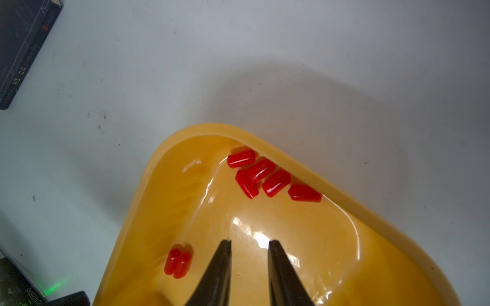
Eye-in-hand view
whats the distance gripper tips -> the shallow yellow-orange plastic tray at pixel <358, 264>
The gap from the gripper tips to the shallow yellow-orange plastic tray at pixel <358, 264> is around 90 mm.
